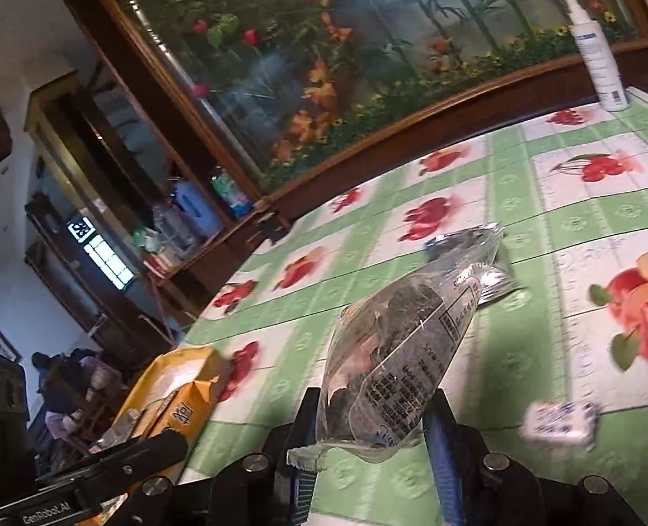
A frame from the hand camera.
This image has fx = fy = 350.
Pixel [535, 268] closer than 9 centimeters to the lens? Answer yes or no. No.
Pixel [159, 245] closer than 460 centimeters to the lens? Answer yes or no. Yes.
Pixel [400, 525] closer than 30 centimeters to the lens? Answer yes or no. Yes.
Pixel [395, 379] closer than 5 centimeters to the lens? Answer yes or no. No.
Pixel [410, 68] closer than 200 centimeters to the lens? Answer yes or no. Yes.
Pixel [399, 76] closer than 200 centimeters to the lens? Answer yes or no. Yes.
